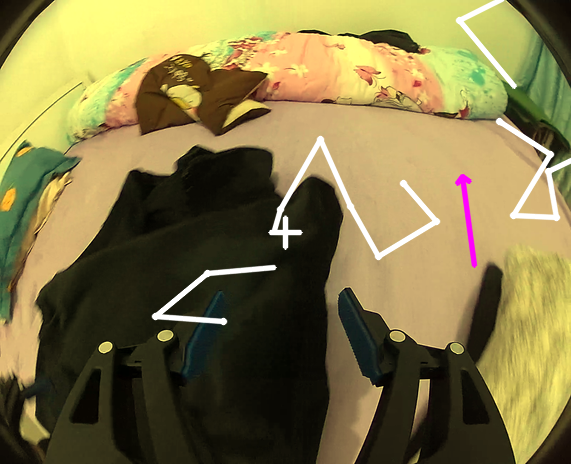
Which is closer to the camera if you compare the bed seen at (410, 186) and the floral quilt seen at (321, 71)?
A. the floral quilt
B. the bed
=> B
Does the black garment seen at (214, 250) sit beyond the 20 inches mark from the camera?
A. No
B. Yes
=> A
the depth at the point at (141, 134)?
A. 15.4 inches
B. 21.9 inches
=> B
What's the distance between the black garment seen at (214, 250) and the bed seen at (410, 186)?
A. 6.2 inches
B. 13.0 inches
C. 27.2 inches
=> B
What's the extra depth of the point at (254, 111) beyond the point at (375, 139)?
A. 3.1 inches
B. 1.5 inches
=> A
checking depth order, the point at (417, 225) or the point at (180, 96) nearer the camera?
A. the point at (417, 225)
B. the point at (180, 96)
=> A
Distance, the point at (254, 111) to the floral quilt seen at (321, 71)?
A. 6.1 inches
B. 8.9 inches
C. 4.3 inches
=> B
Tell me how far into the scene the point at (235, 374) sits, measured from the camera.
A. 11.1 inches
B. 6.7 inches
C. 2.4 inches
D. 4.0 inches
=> B
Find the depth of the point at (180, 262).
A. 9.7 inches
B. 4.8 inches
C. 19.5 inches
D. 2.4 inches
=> A
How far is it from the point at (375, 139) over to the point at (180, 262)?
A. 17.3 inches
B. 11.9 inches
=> A
